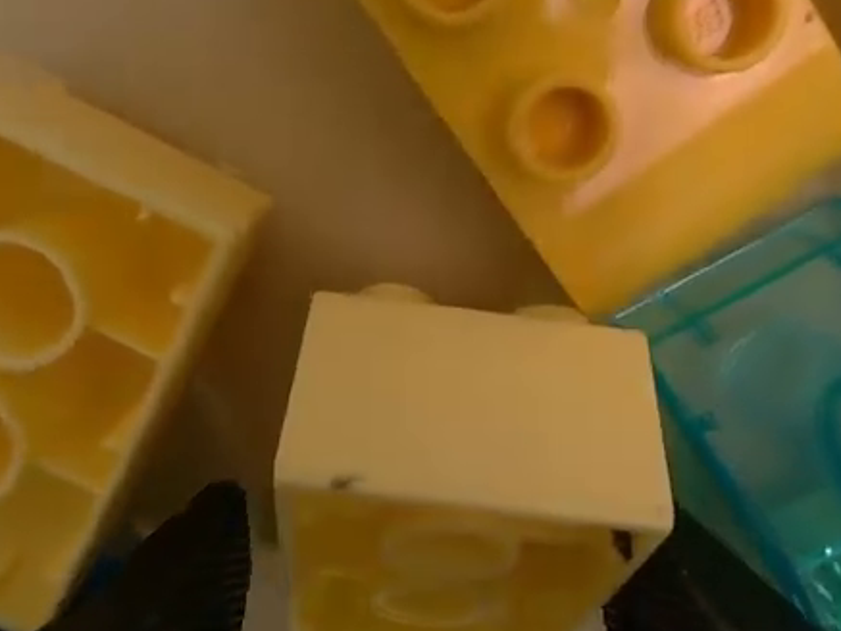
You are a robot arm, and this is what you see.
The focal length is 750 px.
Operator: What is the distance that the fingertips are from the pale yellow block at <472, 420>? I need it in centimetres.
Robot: 3.5
